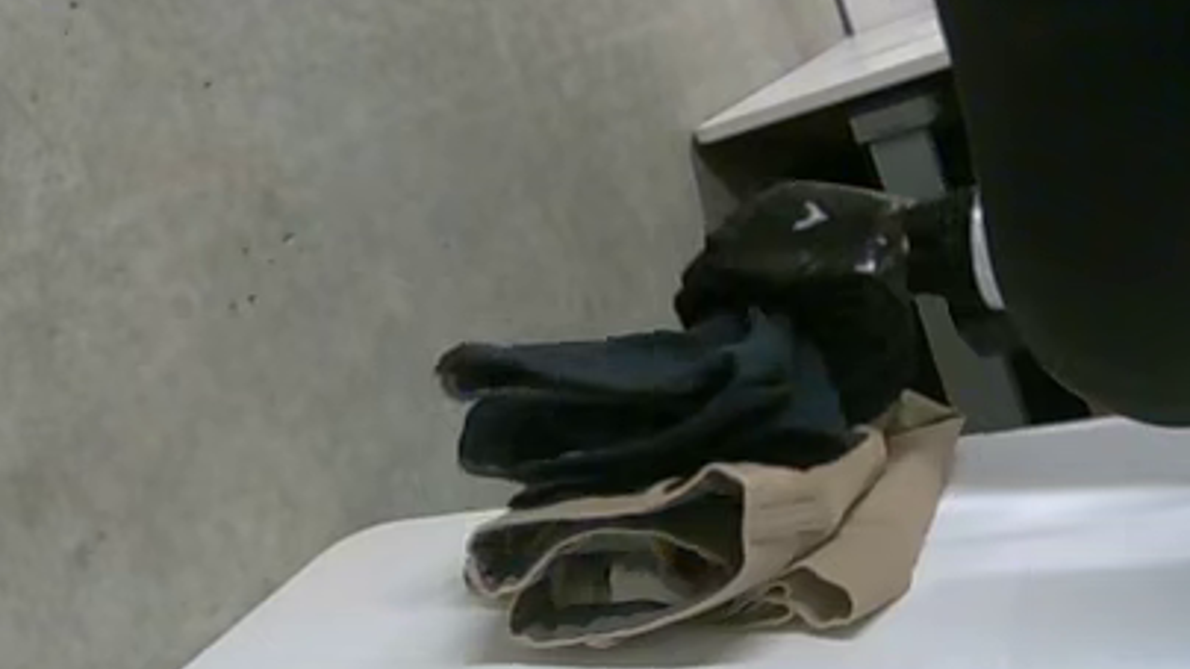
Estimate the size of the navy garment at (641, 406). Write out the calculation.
Physical size: about 19.5 cm
Endpoints: (464, 428), (833, 384)
Apparent size = sqrt((833 - 464)^2 + (428 - 384)^2) = 372 px
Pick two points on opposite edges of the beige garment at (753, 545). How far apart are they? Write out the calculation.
Physical size: about 23.4 cm
Endpoints: (507, 617), (940, 492)
Apparent size = sqrt((940 - 507)^2 + (617 - 492)^2) = 451 px
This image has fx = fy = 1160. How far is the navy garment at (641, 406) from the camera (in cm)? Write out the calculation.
Depth = focal length * physical size / apparent size = 1160 * 19.5 / 372 = 60.8 cm
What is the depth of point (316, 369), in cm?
97.6
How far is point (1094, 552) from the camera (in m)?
0.52
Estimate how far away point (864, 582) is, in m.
0.52
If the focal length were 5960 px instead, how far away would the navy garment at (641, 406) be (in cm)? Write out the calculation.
Depth = focal length * physical size / apparent size = 5960 * 19.5 / 372 = 312.4 cm
